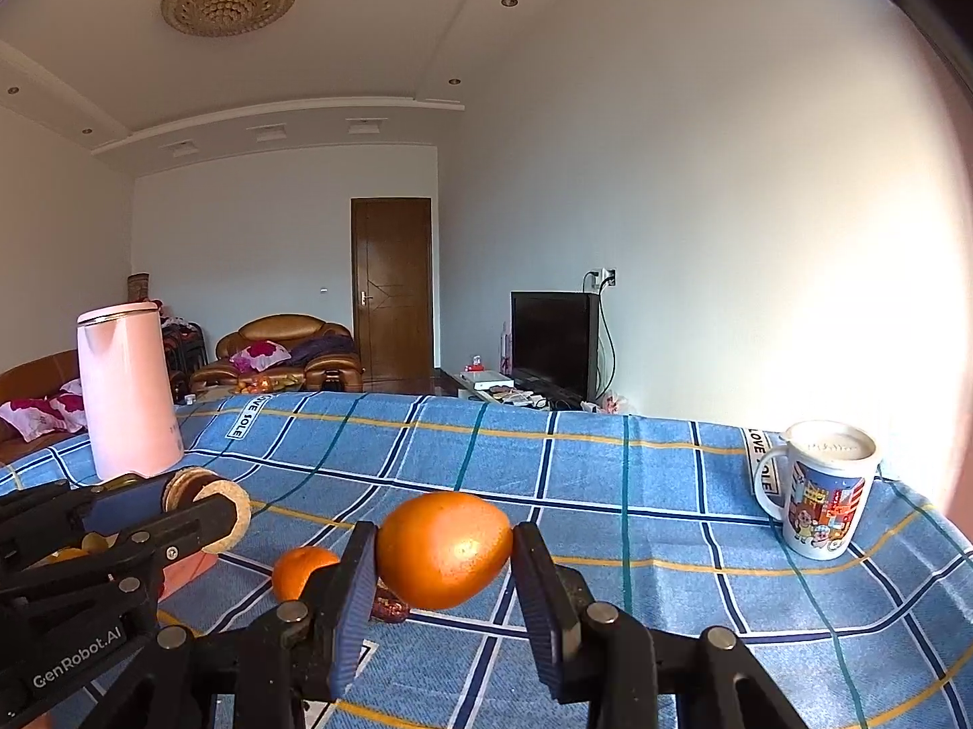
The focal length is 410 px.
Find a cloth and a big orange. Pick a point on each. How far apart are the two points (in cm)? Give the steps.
Cloth: at (640, 501), depth ≈ 33.4 cm
Big orange: at (443, 548), depth ≈ 10.1 cm
Gap across the image ≈ 18.0 cm
Depth gap = 33.4 - 10.1 = 23.3 cm
Total distance = sqrt(gap across the image^2 + depth gap^2) = sqrt(18.0^2 + 23.3^2) = 29.4 cm
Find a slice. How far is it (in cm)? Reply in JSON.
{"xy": [241, 515], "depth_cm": 15.6}
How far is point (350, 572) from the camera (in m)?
0.086
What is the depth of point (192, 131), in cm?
254.9
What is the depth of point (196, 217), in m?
3.391
